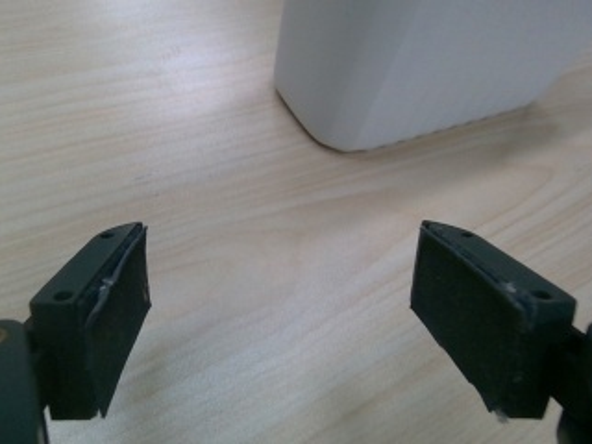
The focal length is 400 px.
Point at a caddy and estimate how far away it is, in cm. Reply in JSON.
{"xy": [413, 63], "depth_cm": 14.3}
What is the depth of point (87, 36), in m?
0.217
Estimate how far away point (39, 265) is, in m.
0.138
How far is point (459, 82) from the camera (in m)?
0.163
